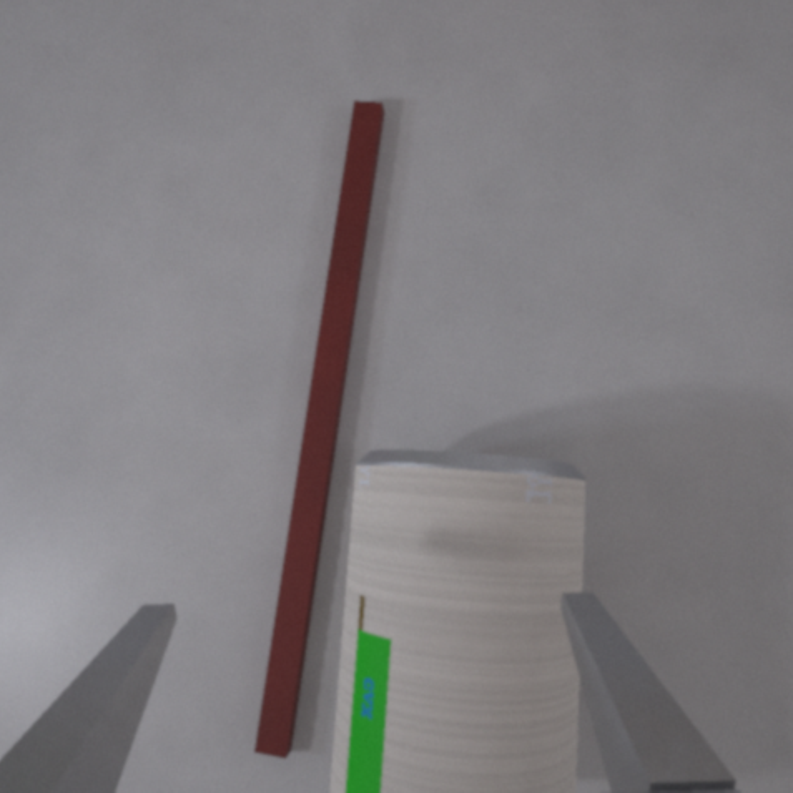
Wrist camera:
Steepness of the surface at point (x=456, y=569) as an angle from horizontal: 1 deg
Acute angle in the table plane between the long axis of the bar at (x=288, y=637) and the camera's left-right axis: 82 deg
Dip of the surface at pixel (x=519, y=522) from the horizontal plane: 25 deg
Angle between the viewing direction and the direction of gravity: 12 deg
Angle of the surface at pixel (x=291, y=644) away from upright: 89 deg
